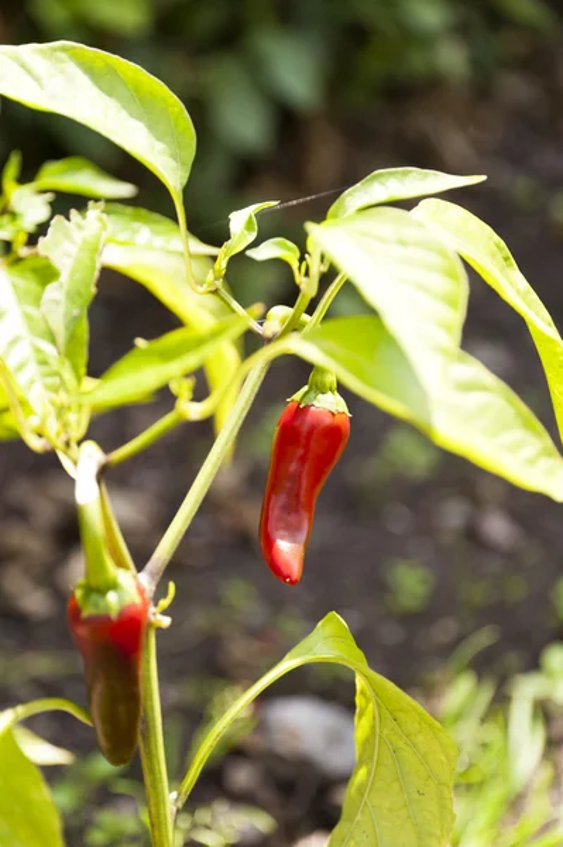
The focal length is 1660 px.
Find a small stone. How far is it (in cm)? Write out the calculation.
Position in the image: (311, 733)
Opposite edges: (261, 706), (354, 757)
Size in pixels = sqrt((354 - 261)**2 + (757 - 706)**2) = 106 px
Real size ~ 6.3 cm
Depth = focal length * real size / size in pixels = 1660 * 6.3 / 106 = 98.7 cm
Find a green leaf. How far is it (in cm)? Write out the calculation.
Position in the image: (181, 304)
Opposite edges: (110, 216), (237, 388)
Size in pixels = sqrt((237 - 110)**2 + (388 - 216)**2) = 214 px
Real size ~ 7.4 cm
Depth = focal length * real size / size in pixels = 1660 * 7.4 / 214 = 57.4 cm
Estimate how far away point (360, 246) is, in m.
0.410
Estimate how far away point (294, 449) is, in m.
0.515
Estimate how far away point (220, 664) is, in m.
1.077
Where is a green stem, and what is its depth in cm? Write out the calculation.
Position in the image: (205, 477)
Opposite edges: (148, 590), (264, 362)
Size in pixels = sqrt((264 - 148)**2 + (590 - 362)**2) = 256 px
Real size ~ 7.3 cm
Depth = focal length * real size / size in pixels = 1660 * 7.3 / 256 = 47.3 cm
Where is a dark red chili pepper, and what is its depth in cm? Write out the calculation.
Position in the image: (299, 476)
Opposite edges: (277, 575), (333, 380)
Size in pixels = sqrt((333 - 277)**2 + (575 - 380)**2) = 203 px
Real size ~ 6.3 cm
Depth = focal length * real size / size in pixels = 1660 * 6.3 / 203 = 51.5 cm
